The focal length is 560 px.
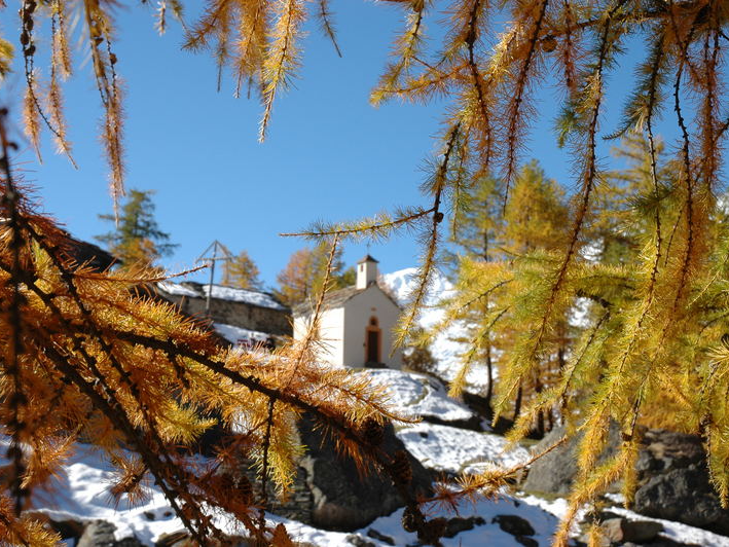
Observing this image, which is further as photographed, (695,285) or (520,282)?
(520,282)

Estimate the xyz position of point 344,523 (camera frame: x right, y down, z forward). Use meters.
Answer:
(-0.19, 2.52, 5.66)

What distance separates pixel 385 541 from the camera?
5414 mm

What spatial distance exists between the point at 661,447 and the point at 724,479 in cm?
663

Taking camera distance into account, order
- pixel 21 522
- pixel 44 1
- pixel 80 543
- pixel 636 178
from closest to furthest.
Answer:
pixel 21 522
pixel 44 1
pixel 80 543
pixel 636 178

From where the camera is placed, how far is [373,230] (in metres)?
1.08

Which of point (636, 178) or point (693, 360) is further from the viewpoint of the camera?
point (636, 178)

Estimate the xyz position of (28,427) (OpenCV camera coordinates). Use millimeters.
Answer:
(-294, 134, 498)

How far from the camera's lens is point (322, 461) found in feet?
19.7

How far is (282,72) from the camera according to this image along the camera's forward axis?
3.58 ft

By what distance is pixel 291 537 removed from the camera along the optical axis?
99cm

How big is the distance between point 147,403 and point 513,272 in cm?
168

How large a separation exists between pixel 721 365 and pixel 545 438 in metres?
7.64

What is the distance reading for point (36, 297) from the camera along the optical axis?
1.04 meters

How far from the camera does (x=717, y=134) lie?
125 centimetres

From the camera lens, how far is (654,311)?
1215 millimetres

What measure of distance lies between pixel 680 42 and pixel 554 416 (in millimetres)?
14205

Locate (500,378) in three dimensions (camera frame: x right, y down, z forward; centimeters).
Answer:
(58, 45, 236)

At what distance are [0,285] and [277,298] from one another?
2248cm

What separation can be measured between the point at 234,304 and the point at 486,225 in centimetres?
1061

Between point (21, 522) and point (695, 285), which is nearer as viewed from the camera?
point (21, 522)

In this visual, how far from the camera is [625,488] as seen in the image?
2261 millimetres

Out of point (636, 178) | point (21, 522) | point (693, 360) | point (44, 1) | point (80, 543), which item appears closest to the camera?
point (21, 522)
